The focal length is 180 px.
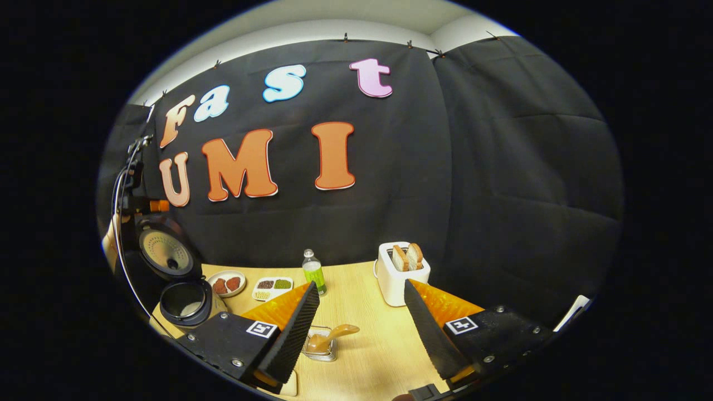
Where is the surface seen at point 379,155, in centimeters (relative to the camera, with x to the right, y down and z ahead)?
(9.0, -22.4, 68.9)

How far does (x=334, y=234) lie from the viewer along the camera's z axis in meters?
0.746

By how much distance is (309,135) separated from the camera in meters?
0.624

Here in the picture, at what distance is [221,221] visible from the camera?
633 mm

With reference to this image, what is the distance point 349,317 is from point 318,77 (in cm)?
101.3

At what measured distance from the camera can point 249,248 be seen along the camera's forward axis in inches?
27.21

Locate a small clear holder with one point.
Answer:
(320,348)

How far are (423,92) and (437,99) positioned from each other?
8.4 cm

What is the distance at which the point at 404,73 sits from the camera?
60.3 centimetres

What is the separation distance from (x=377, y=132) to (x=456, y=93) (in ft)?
1.599

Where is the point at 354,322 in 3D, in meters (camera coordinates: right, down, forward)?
(-0.008, 0.381, 0.402)

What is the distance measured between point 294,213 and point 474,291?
90.6cm

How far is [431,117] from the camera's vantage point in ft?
2.207

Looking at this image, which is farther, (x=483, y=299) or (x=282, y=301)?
(x=483, y=299)

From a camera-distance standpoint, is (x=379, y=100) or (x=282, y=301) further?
(x=379, y=100)

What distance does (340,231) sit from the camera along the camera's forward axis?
74.7cm

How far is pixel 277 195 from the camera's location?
26.05 inches

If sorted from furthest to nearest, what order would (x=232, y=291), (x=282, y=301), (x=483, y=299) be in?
(x=483, y=299) > (x=232, y=291) > (x=282, y=301)
